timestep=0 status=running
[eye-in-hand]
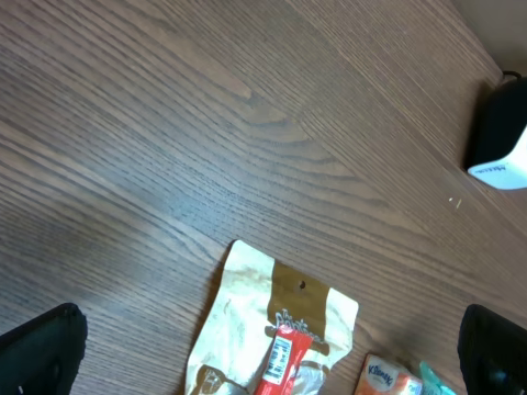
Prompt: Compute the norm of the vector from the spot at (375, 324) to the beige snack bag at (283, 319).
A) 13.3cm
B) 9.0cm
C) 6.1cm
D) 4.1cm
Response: A)

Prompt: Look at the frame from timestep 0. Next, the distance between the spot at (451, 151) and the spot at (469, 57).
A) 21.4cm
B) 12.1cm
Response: B)

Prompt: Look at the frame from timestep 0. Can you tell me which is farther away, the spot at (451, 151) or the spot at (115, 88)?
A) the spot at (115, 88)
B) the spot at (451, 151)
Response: B)

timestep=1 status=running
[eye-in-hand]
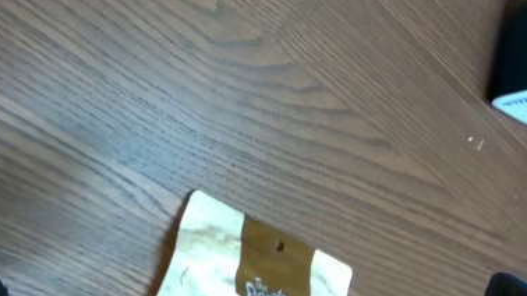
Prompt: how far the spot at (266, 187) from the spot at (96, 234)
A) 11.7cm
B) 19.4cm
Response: A)

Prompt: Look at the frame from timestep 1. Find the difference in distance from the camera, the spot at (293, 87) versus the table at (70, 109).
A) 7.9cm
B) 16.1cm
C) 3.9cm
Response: A)

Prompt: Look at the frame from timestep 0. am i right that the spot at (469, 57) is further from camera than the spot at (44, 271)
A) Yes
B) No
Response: A)

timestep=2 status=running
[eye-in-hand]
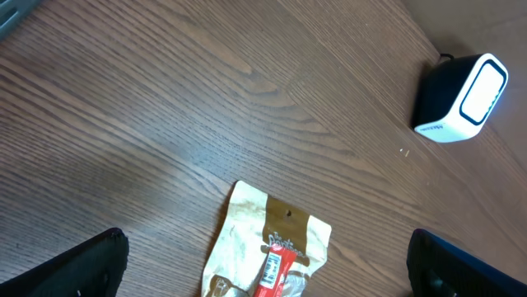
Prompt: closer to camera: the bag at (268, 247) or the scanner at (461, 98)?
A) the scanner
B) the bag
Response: B)

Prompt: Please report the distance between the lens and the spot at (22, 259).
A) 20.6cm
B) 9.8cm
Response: A)

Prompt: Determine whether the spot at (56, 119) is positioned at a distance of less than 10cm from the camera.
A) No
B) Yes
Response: A)

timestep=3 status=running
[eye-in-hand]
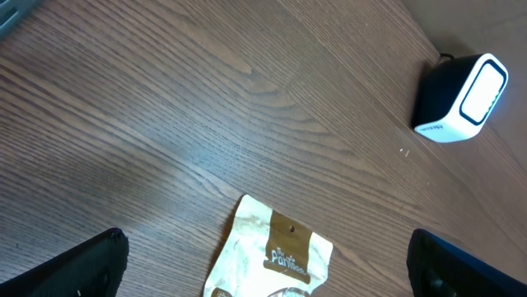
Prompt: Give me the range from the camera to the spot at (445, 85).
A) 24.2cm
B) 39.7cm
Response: B)

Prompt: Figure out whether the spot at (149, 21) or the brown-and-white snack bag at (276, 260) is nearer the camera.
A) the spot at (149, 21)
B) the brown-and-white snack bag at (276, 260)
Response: A)

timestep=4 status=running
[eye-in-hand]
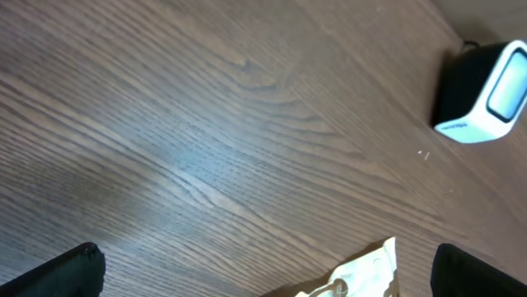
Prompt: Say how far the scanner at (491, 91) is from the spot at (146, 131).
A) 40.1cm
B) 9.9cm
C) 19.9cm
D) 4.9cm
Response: A)

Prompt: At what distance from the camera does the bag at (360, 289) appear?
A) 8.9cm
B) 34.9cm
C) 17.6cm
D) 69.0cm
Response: B)

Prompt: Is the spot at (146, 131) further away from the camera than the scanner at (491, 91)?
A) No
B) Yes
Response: A)

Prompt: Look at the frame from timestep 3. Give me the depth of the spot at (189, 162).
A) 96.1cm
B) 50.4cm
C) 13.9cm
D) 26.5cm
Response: D)

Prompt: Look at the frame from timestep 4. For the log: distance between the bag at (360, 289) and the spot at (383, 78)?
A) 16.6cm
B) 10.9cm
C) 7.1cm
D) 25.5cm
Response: D)

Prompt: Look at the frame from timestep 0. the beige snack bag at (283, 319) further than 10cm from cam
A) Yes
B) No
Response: A)

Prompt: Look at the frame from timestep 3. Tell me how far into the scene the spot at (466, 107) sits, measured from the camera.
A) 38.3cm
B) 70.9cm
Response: A)

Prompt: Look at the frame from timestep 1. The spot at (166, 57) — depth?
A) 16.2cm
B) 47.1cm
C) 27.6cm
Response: C)

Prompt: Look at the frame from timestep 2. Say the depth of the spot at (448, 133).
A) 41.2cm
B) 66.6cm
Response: A)

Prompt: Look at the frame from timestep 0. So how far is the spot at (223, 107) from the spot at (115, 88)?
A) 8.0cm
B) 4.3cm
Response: A)

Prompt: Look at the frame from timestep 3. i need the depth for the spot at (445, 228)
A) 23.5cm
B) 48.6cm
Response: B)

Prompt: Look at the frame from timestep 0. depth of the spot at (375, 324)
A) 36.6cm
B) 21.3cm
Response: A)

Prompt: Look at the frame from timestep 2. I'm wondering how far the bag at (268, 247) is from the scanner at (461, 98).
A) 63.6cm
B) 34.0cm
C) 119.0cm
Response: B)

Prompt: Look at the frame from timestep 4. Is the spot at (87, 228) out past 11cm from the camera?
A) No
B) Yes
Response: B)

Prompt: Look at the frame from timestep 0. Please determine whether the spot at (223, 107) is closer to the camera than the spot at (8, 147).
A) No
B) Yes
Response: A)

